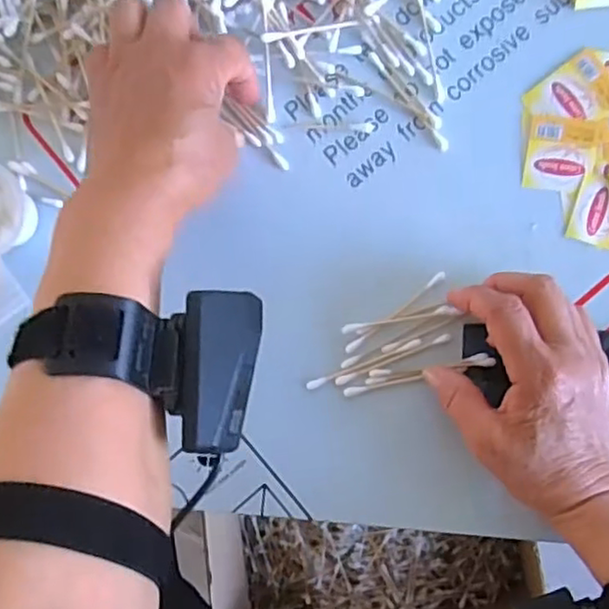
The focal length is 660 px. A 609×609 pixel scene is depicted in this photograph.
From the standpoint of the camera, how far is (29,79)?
0.43 metres

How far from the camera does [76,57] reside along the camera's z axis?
42.4 centimetres

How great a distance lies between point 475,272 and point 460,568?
1.577 ft

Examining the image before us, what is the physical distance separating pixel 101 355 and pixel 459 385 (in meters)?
0.19

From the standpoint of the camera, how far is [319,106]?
411 millimetres

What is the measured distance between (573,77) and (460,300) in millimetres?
153

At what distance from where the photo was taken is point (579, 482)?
1.042 ft

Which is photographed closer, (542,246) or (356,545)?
(542,246)

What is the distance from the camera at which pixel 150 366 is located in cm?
28.6

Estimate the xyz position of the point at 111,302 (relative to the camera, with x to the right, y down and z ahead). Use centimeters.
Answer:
(-7.7, 0.1, 27.5)

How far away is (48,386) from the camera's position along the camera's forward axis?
0.27 m

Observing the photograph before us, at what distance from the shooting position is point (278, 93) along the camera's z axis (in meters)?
0.41

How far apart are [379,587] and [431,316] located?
18.06 inches

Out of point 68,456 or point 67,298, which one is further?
point 67,298

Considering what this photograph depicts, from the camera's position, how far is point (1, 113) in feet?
1.42

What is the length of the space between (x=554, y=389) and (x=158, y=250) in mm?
201

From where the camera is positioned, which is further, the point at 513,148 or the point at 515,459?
the point at 513,148

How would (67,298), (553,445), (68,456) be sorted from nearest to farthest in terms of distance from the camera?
(68,456)
(67,298)
(553,445)

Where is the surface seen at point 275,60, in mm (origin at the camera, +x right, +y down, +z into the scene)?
(-15, -143, 408)

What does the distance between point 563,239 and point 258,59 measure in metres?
0.21

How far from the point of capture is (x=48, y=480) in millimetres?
238

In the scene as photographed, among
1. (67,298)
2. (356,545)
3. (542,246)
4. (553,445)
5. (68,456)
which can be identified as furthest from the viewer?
(356,545)

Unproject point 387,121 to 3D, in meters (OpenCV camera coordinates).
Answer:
(0.052, -0.108, 0.404)
